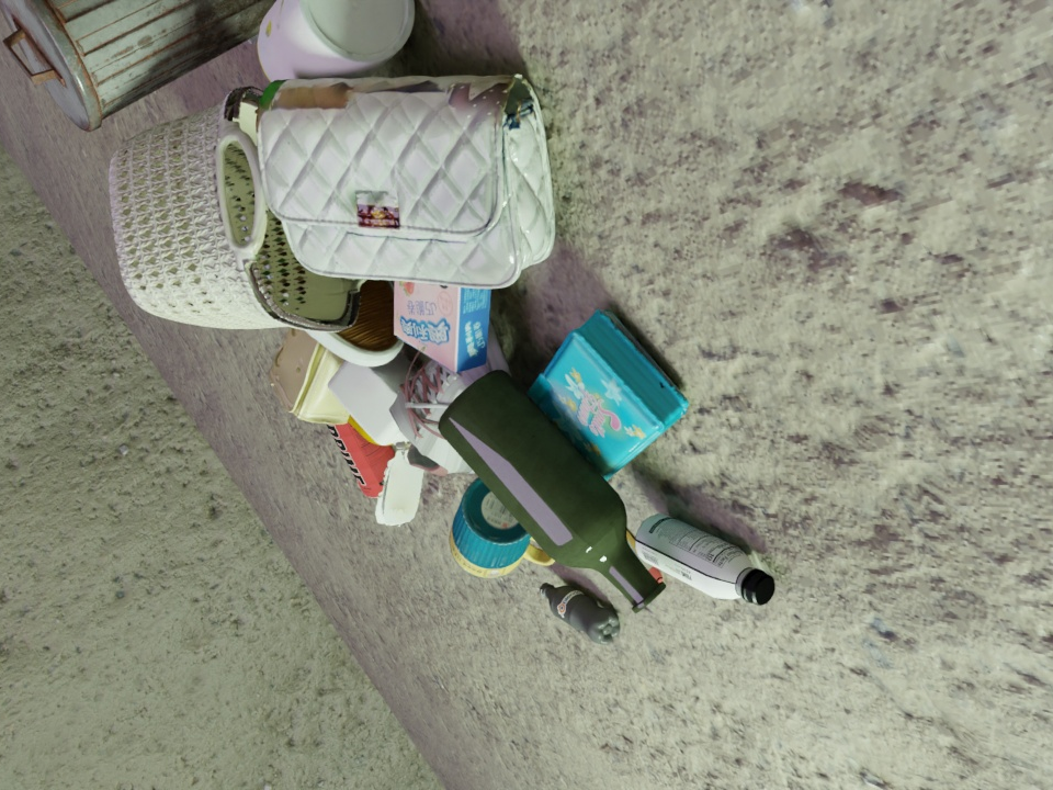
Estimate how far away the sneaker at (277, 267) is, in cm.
103.4
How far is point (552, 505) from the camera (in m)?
0.729
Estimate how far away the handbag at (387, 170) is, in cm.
66.6
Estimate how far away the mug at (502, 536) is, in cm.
103.6
